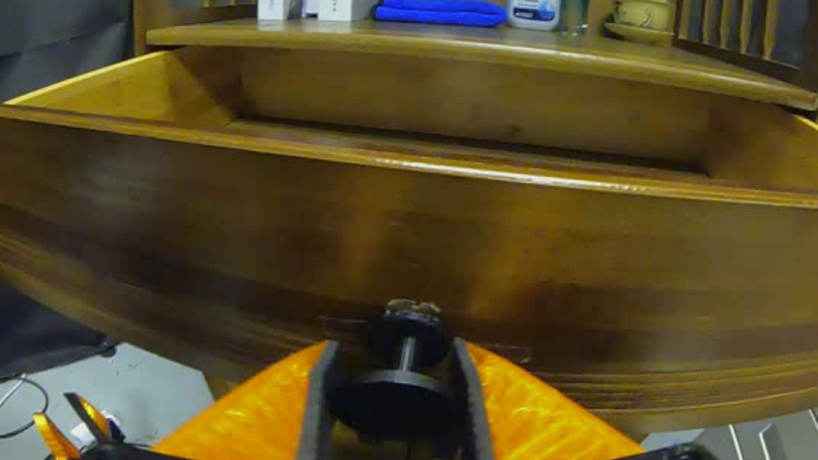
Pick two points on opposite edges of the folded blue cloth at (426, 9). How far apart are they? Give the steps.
Physical span ≈ 13.7 cm
Endpoints: (374, 8), (506, 13)
Span in the image = √((506 − 374)² + (13 − 8)²) = 132 px
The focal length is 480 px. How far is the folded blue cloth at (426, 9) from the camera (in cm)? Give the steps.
Distance = focal length × physical span / span in the image = 480 × 13.7 / 132 = 49.8 cm
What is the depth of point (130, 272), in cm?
17.2
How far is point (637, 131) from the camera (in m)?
0.400
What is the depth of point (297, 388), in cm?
10.7
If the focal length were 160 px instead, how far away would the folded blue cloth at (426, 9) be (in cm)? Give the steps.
Distance = focal length × physical span / span in the image = 160 × 13.7 / 132 = 16.6 cm
